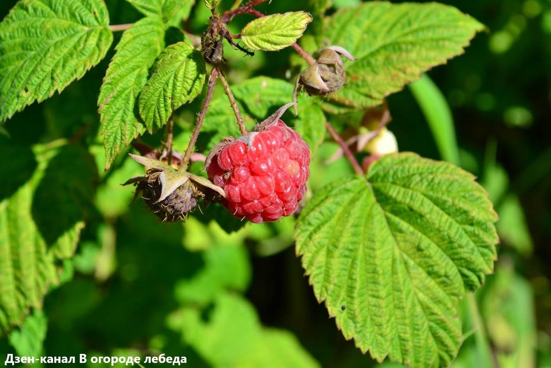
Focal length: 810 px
Q: Longest visible extent of the thorny stem at (200, 119)? Roughly is fine. Tell me briefly.
A: Best guess, 2cm.
Q: Ignore everything else; how wide is the ripe red raspberry at (261, 172)? Roughly is fine. Tell me briefly.
A: Best guess: 2cm.
Q: wondering how long the green leaf at (127, 84) is
Roughly is fine. Tell me briefly.
A: About 3cm, I think.
Q: I'm curious how long the dried shriveled berry at (171, 189) is. Roughly is fine. Tell me briefly.
A: close to 2cm
Q: Between the green leaf at (127, 84) and the thorny stem at (200, 119), how far is it? Roughly is fine. Tell me briefly.
A: It's about 2cm.
